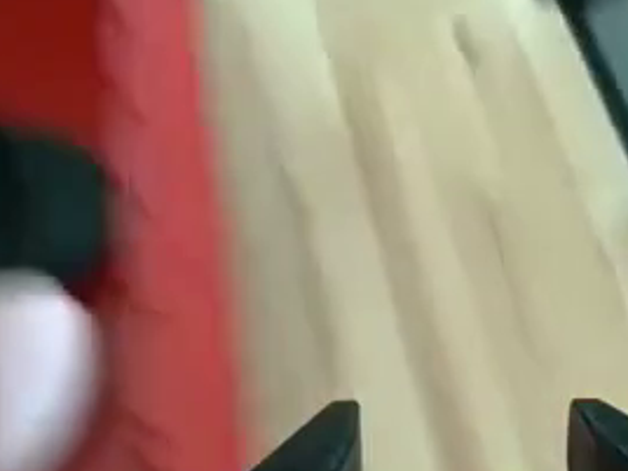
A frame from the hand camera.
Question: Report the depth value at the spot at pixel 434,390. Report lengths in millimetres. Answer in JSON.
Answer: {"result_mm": 397}

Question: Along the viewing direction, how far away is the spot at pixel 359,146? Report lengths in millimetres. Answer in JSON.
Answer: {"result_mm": 485}

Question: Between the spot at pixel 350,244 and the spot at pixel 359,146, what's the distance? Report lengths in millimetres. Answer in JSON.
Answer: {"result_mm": 75}

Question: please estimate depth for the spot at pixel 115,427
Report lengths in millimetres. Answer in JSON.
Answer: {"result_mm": 369}

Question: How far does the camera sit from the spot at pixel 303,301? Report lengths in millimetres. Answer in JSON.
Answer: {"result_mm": 420}

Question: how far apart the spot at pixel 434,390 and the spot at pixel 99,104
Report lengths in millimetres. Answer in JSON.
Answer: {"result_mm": 260}

